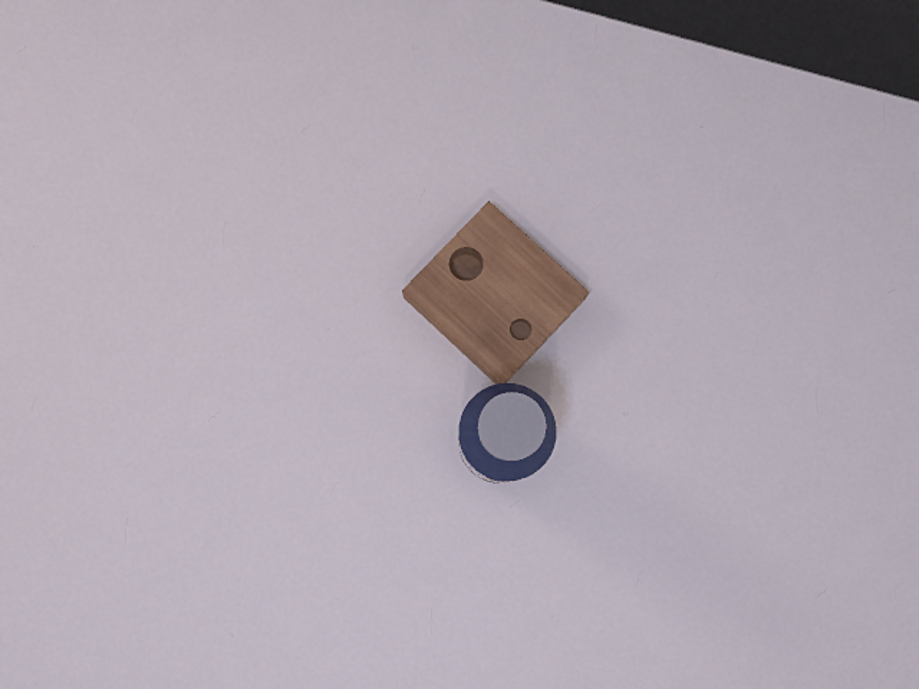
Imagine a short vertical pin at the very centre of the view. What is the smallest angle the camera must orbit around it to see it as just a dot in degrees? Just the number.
8

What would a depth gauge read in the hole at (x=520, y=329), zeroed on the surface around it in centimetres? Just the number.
1

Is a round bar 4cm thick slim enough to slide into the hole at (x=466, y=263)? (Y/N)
N

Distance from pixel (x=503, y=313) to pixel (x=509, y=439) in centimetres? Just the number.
13

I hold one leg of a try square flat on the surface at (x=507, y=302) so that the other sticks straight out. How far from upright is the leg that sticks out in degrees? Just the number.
0

